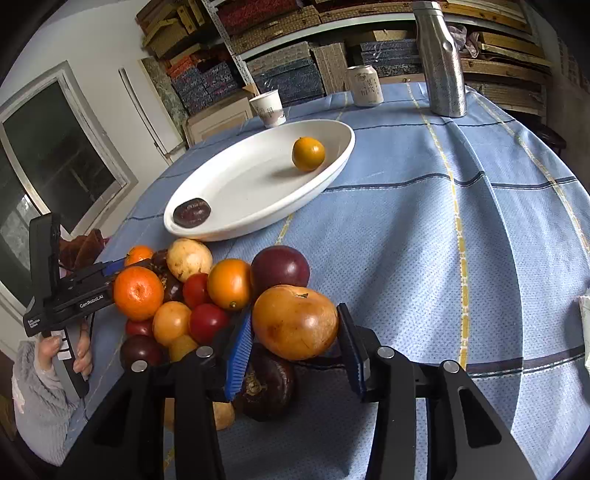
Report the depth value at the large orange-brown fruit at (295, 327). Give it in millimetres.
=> ~98 mm
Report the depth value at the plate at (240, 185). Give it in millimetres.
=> ~296 mm
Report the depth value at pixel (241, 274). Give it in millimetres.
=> ~149 mm
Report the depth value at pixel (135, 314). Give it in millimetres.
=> ~147 mm
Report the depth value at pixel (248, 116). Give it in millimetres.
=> ~1204 mm
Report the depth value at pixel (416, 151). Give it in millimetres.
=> ~222 mm
